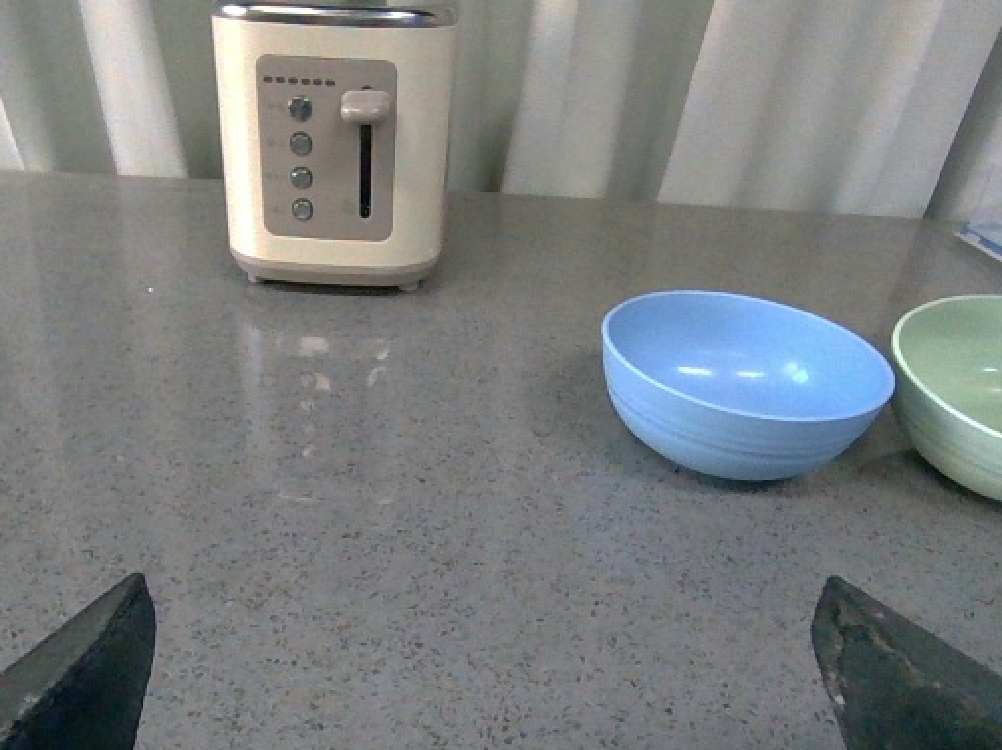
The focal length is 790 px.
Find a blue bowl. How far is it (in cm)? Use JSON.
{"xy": [735, 385], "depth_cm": 43.3}
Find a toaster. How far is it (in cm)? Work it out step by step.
Pixel: (334, 64)
Edge pixels: (221, 126), (447, 136)
Span in pixels = sqrt((447 - 221)**2 + (136 - 126)**2) = 226 px
True span ~ 14.3 cm
Depth = focal length * true span / span in pixels = 790 * 14.3 / 226 = 50.0 cm
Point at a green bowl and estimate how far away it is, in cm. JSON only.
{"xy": [991, 395], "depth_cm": 43.6}
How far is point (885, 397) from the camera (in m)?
0.344
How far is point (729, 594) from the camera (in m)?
0.318
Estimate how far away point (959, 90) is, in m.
0.717
